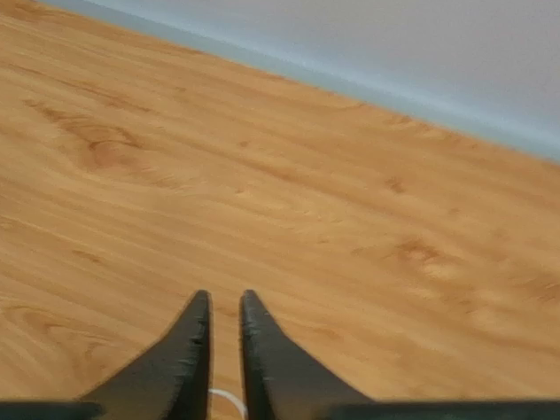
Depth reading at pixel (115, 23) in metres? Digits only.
0.619

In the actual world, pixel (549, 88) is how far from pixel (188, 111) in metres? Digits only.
0.345

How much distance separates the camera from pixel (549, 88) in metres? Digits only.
0.564

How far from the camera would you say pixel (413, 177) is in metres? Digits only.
0.560

